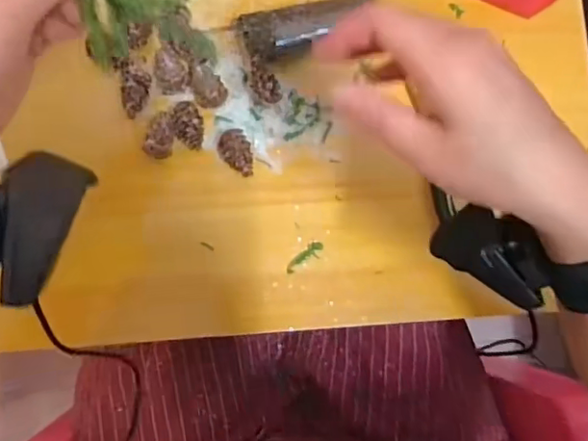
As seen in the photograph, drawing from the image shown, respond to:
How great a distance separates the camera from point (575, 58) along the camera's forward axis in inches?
18.83

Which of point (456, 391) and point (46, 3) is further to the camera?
point (456, 391)

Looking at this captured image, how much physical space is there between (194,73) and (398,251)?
20.6 centimetres

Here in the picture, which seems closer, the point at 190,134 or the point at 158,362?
the point at 190,134

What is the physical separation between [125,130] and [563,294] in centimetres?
31.1

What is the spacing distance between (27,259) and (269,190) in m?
0.196

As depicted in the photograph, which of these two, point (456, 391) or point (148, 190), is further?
point (456, 391)

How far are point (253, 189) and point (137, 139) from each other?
0.309ft

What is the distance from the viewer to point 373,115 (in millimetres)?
259

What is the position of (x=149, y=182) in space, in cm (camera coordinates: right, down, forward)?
(-10.7, -2.8, 42.4)

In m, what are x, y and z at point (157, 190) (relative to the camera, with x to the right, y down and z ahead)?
(-0.102, -0.023, 0.425)

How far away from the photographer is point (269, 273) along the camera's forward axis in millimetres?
426

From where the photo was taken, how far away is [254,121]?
1.433 ft

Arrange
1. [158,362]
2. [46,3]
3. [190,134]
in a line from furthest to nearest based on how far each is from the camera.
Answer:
[158,362], [190,134], [46,3]

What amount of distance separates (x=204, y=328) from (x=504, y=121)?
265mm

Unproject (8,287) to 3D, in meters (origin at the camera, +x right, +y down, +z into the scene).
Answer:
(-0.139, 0.033, 0.278)

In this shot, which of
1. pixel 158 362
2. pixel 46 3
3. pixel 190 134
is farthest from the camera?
pixel 158 362

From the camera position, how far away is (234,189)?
0.431 m

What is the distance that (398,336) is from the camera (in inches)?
18.29

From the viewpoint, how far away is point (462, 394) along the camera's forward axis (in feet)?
1.589

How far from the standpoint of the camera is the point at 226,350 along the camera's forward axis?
0.476 m

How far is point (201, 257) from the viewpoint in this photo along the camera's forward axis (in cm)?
42.7
